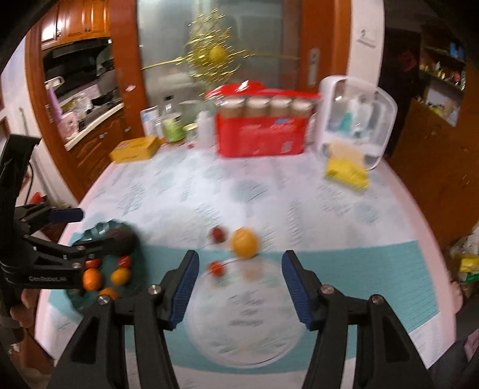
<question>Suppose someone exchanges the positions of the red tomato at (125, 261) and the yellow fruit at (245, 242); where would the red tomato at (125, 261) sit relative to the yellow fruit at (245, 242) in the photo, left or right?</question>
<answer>right</answer>
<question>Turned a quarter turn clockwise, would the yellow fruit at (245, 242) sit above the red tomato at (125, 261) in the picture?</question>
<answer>no</answer>
